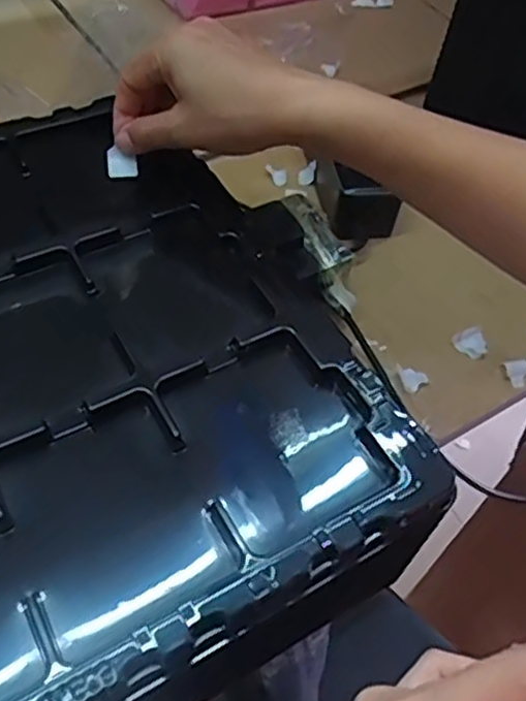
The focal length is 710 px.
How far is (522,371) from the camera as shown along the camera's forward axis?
0.504 meters

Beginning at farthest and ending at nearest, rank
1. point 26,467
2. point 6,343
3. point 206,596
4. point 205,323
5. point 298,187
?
point 298,187, point 205,323, point 6,343, point 26,467, point 206,596

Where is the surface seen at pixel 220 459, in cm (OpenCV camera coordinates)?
(-2.1, 5.4, 35.7)

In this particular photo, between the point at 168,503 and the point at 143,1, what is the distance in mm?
604

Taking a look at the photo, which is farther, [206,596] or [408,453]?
[408,453]

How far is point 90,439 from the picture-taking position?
0.342 metres

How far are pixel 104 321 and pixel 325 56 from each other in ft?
1.477

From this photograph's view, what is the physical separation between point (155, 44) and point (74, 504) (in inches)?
9.91

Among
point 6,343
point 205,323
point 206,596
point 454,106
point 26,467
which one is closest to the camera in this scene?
point 206,596

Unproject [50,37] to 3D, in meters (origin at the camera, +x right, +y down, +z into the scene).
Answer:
(-0.216, -0.317, 0.681)

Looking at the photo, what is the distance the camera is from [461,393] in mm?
500

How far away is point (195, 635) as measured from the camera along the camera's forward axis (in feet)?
0.934

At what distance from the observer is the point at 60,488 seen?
33.3 centimetres

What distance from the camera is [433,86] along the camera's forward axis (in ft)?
2.269

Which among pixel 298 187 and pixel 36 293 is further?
pixel 298 187

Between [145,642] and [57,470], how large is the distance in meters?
0.094

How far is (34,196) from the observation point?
1.390ft

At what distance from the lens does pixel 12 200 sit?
0.420 meters

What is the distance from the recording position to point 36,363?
0.360m

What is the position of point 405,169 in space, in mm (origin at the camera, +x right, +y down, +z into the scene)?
(75, -95, 365)

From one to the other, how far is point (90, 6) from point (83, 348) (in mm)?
505

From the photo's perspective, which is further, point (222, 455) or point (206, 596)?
point (222, 455)

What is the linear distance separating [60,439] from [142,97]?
0.216 m
